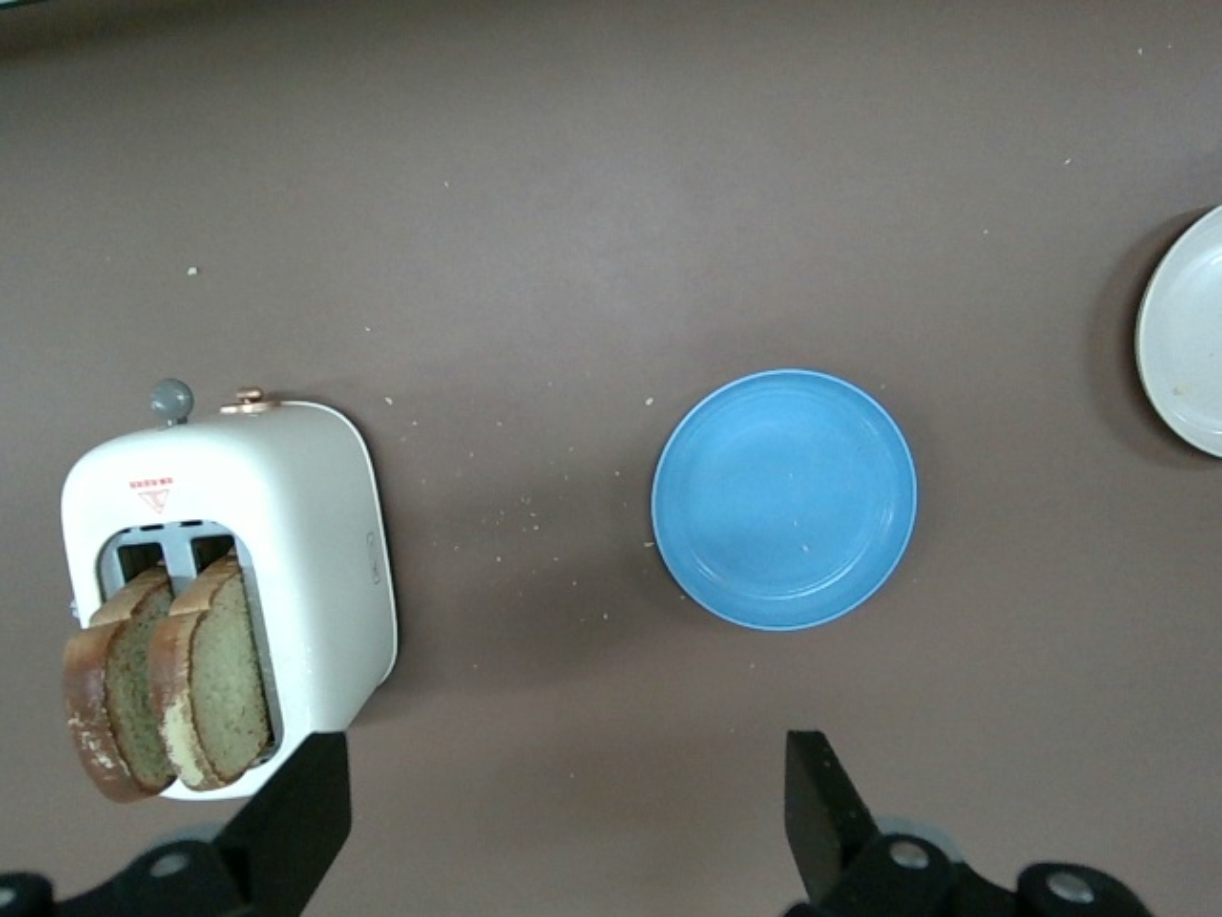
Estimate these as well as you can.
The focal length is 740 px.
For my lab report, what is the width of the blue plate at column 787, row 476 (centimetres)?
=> 19.8 centimeters.
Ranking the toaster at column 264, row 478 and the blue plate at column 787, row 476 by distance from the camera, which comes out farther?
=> The blue plate.
